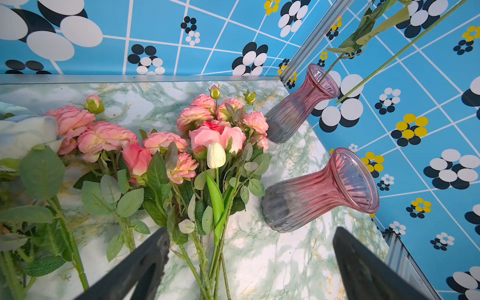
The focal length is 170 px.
Along where the gripper points, the separation between its tips and the ribbed pink vase at (297, 199) is 0.17 m.
The lateral offset of the pink bloom at (184, 172) from the gripper fingertips is 0.12 m to the left.
I need to move sideways to line up with the ribbed pink vase at (297, 199), and the move is 0.09 m to the right.
In the gripper's forward direction, the gap from the tips to the pink bloom at (184, 172) measures 0.18 m.
